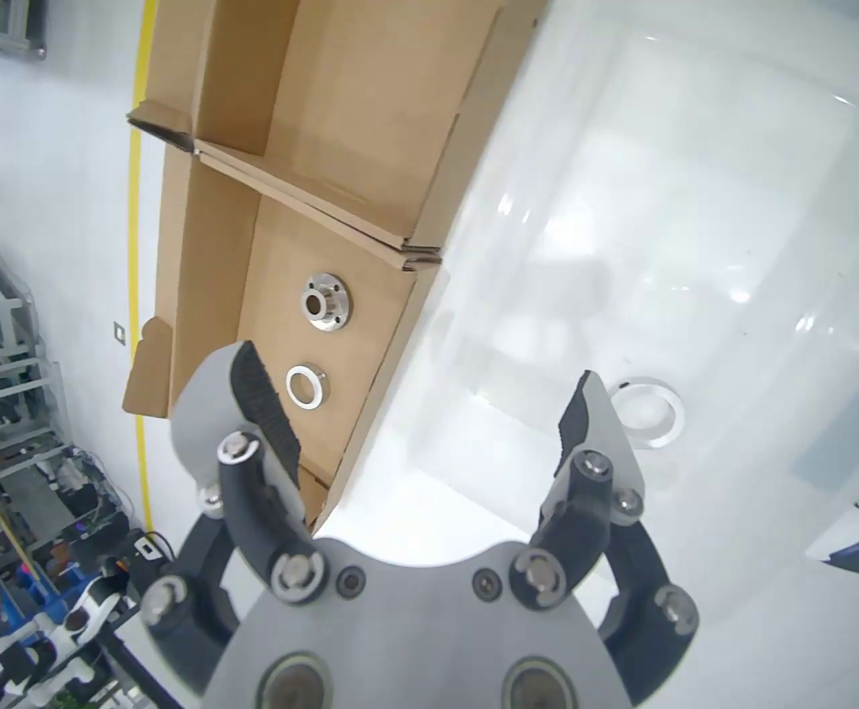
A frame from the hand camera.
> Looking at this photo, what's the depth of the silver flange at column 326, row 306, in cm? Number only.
29.1
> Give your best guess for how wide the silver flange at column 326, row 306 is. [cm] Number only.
4.6
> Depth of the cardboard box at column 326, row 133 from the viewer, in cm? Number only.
26.8
